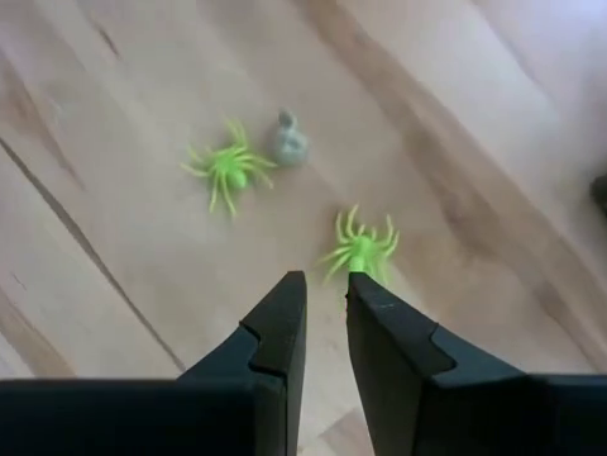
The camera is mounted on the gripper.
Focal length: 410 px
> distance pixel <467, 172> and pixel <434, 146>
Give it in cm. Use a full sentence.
In the real scene, pixel <467, 172> and pixel <434, 146> are separated by 1.6 cm, point to point.
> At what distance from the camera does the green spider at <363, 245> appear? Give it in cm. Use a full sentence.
The range from the camera to the green spider at <363, 245> is 15.6 cm.
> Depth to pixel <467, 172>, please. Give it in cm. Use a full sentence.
Pixel <467, 172> is at a depth of 15.9 cm.
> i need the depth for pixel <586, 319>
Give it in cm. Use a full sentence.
The distance from the camera to pixel <586, 319> is 16.1 cm.
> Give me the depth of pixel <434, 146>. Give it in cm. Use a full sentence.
Relative to the camera, pixel <434, 146> sits at a depth of 15.8 cm.
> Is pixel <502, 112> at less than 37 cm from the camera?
yes
